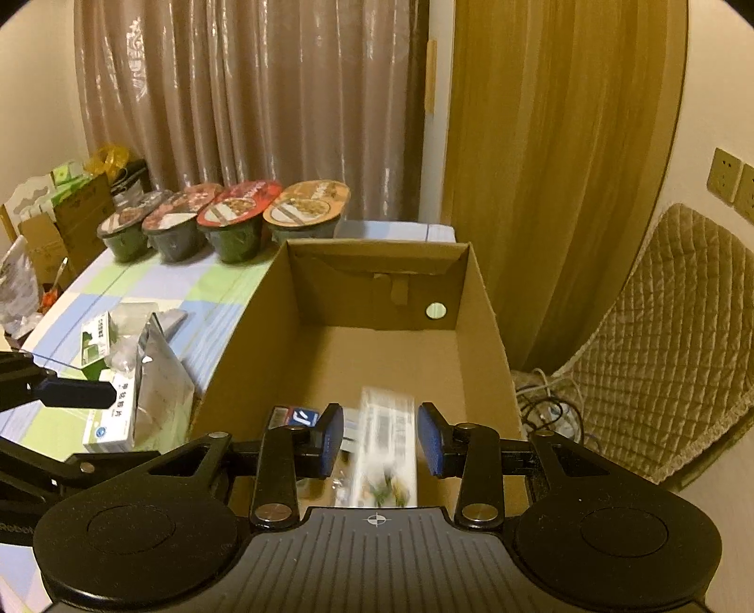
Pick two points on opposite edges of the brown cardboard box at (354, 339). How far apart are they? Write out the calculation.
True size ≈ 21.9 cm
Opposite edges: (230, 340), (499, 338)
Apparent size = √((499 - 230)² + (340 - 338)²) = 269 px
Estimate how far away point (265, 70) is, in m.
1.124
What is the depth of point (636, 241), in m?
0.644
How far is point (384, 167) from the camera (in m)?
1.413
